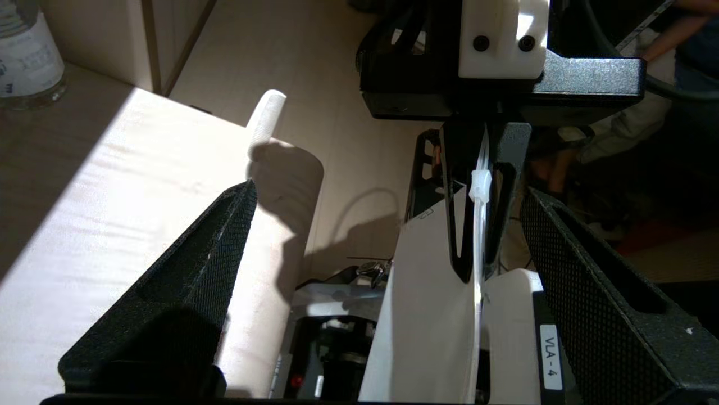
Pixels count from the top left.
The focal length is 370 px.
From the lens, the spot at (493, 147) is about six inches away.
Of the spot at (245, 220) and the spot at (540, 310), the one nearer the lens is the spot at (245, 220).
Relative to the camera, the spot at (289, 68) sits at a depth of fifty-seven inches.
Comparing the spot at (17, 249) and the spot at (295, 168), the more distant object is the spot at (295, 168).
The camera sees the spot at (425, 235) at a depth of eight inches.
